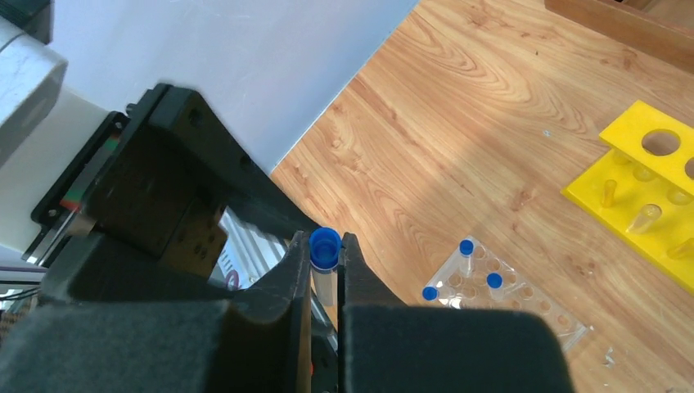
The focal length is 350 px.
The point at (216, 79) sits twenty inches from the camera.
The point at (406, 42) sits twenty-one inches from the camera.
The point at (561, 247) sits fourteen inches from the camera.
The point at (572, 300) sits thirteen inches from the camera.
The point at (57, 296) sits four inches from the camera.
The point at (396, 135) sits twenty inches from the camera.
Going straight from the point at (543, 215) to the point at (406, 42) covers thirteen inches.
